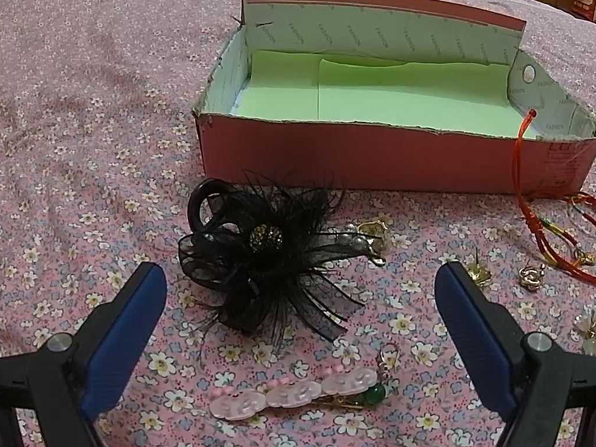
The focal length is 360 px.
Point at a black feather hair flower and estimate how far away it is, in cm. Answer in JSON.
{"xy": [256, 262], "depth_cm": 14.2}
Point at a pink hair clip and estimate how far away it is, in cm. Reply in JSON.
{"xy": [303, 396], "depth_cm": 12.2}
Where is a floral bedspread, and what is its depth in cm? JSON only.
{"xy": [40, 150], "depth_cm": 24.2}
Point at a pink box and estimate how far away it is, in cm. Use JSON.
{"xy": [390, 162], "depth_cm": 19.2}
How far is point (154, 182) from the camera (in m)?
0.21
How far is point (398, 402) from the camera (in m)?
0.12
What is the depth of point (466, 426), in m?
0.11
